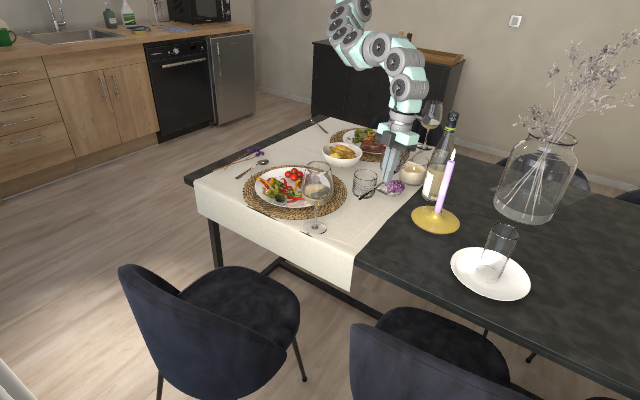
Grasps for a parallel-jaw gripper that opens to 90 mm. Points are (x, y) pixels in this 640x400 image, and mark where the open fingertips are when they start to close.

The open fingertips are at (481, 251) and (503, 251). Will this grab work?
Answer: No

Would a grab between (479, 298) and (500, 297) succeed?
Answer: No

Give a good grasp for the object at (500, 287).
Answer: [[484, 234], [519, 248]]

